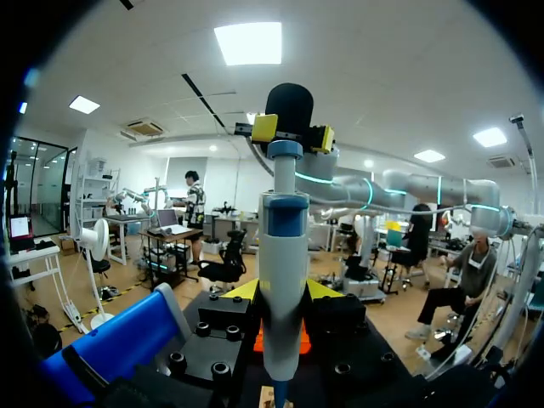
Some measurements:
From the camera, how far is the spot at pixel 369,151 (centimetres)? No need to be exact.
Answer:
369
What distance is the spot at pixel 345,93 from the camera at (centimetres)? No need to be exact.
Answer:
183
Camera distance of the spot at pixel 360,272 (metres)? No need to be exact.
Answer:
2.04
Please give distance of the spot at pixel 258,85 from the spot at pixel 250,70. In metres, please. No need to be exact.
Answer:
0.33
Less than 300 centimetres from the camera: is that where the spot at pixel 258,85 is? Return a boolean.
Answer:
true
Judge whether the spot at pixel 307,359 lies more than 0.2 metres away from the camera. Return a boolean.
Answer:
true
